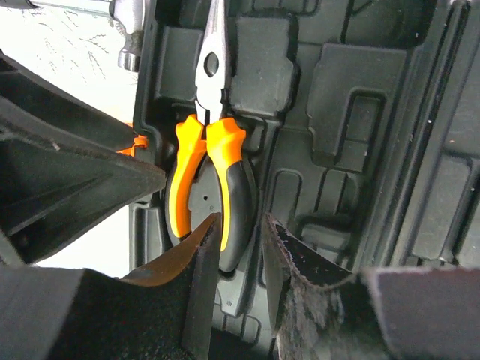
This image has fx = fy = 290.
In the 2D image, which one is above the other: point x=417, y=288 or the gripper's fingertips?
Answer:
the gripper's fingertips
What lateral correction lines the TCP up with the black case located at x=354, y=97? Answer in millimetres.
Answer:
right: 54 millimetres
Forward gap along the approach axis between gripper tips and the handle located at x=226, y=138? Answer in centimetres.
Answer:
3.6 centimetres
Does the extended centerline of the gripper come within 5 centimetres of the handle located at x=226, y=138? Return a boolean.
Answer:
true
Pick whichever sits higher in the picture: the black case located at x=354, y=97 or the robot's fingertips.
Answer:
the black case located at x=354, y=97
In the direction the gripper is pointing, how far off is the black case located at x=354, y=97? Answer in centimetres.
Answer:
4.1 centimetres
